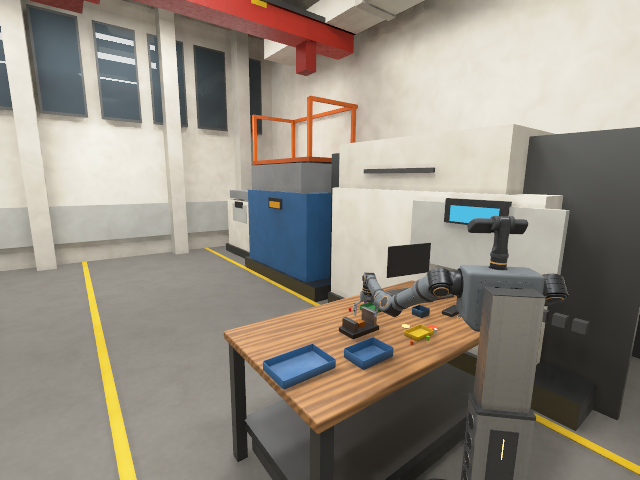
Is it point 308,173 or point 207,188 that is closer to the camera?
point 308,173

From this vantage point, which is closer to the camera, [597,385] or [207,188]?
[597,385]

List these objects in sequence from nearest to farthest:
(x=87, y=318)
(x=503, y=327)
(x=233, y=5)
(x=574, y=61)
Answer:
(x=503, y=327) < (x=574, y=61) < (x=87, y=318) < (x=233, y=5)

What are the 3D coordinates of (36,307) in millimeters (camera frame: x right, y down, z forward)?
(-3907, 930, 4554)

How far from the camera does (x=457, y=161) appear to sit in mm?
2987

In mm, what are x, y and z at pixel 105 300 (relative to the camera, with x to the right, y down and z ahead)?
(-3141, 886, 4838)

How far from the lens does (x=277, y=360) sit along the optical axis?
5.373ft

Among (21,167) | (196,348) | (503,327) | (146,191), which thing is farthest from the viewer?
(146,191)

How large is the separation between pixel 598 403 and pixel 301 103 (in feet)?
24.80

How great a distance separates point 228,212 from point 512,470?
7.60 metres

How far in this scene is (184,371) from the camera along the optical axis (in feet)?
10.12

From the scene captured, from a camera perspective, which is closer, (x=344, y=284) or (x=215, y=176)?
(x=344, y=284)

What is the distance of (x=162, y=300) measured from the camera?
15.951 ft

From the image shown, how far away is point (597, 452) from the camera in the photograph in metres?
2.19

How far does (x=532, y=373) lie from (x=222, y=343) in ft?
10.21

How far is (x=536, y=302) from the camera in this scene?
113.8 cm

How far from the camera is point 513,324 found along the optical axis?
3.808 ft

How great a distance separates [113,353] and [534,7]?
6181 millimetres

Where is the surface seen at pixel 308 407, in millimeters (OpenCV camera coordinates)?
(-46, 677, 1335)

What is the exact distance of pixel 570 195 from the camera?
2599mm

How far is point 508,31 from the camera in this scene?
4.24m

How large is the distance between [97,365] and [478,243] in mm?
3696

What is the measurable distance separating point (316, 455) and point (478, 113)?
4799 mm
